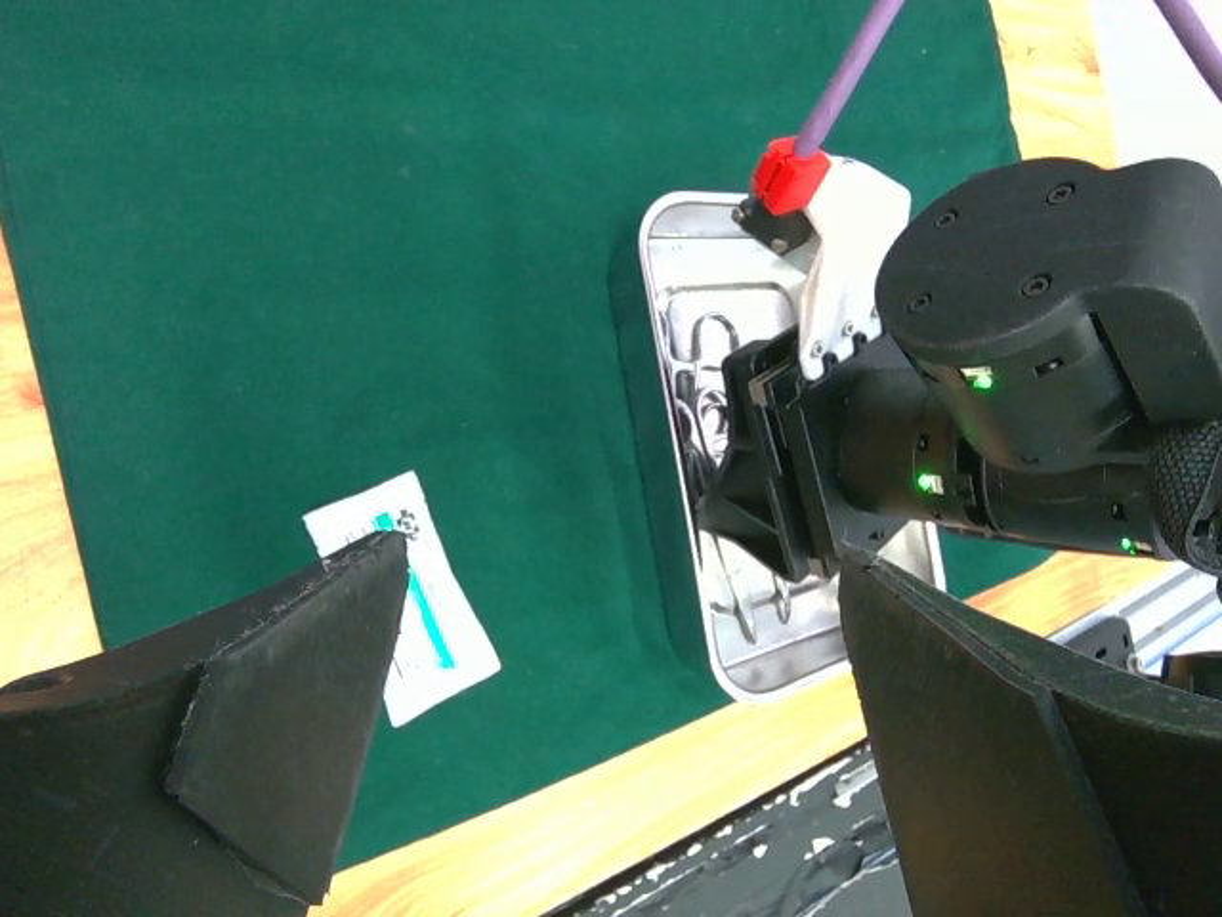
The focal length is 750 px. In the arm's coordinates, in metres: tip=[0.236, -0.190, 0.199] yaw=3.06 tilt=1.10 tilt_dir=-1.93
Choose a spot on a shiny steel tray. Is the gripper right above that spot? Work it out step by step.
Shiny steel tray: at (722, 295)
Where the gripper would land: (408, 566)
Gap right in the image ~ 0.156 m
Gap up in the image ~ 0.151 m
Image right, in the arm's axes = (cos(yaw), sin(yaw)) = (cos(3.06), sin(3.06)) = (-0.997, 0.082)
Image up, in the arm's axes = (-sin(yaw), cos(yaw)) = (-0.082, -0.997)
Move = gap right * image right + gap up * image up = 0.156 * (-0.997, 0.082) + 0.151 * (-0.082, -0.997) = (-0.168, -0.138) m
Target = tip + move = (0.236, -0.190) + (-0.168, -0.138) = (0.068, -0.328) m
Length of the move = sqrt((-0.168)**2 + (-0.138)**2) = 0.217 m
Lined up (within 0.02 m)? 0.217 >= 0.02, so no
